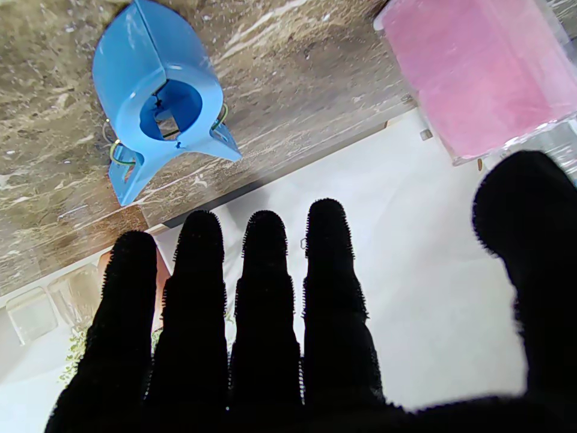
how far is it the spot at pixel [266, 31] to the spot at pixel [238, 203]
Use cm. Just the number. 47.1
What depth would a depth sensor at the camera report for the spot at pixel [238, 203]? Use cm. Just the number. 62.5
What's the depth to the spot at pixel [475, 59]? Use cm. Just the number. 17.2
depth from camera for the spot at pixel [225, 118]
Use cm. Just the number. 24.4
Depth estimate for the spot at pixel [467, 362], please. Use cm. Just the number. 65.0
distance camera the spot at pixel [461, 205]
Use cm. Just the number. 71.0
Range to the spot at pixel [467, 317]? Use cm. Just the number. 66.7
